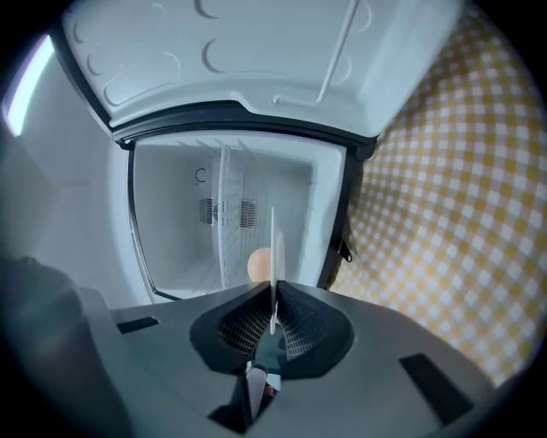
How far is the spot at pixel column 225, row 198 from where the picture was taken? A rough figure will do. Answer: 26 centimetres
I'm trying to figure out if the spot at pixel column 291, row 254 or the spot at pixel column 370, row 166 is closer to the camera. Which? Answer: the spot at pixel column 370, row 166
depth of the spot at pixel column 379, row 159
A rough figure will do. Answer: 16 centimetres
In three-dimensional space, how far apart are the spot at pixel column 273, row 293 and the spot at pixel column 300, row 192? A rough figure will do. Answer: 35 centimetres
